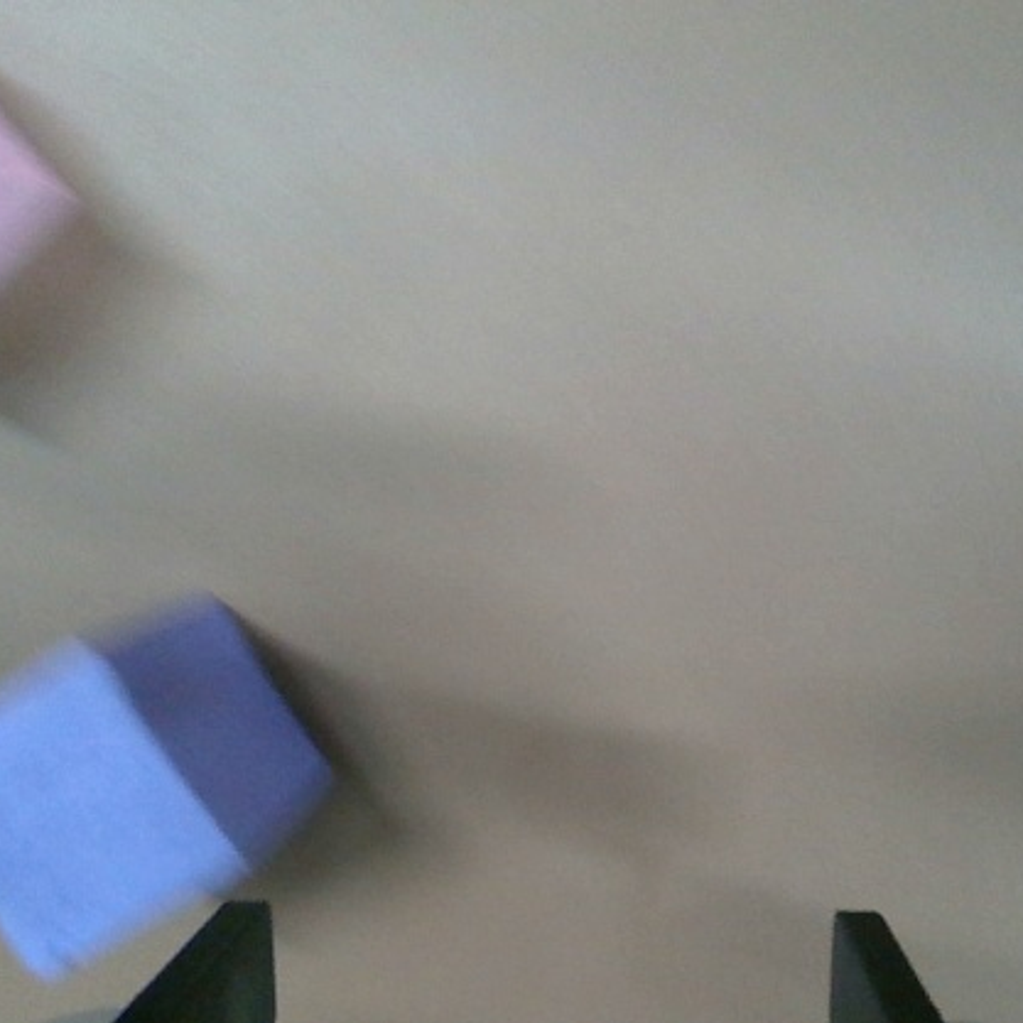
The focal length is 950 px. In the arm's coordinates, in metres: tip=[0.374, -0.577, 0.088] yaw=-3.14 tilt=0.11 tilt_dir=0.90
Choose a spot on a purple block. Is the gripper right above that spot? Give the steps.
Purple block: at (101, 786)
Going straight down, the gripper lands at: (599, 768)
Gap right in the image ~ -0.106 m
Gap up in the image ~ 0.014 m
Image right, in the arm's axes = (cos(yaw), sin(yaw)) = (cos(-3.14), sin(-3.14)) = (-1.000, -0.002)
Image up, in the arm's axes = (-sin(yaw), cos(yaw)) = (0.002, -1.000)
Move = gap right * image right + gap up * image up = -0.106 * (-1.000, -0.002) + 0.014 * (0.002, -1.000) = (0.106, -0.014) m
Target = tip + move = (0.374, -0.577) + (0.106, -0.014) = (0.480, -0.591) m
Distance to move = sqrt(0.106**2 + (-0.014)**2) = 0.107 m
Lined up (within 0.02 m)? 0.107 >= 0.02, so no
